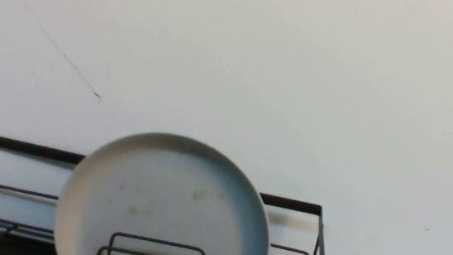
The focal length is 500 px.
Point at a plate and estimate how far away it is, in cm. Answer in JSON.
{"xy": [164, 188], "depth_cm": 45.9}
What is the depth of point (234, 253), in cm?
45.3
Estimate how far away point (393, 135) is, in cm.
53.0
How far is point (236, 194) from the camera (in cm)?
46.0
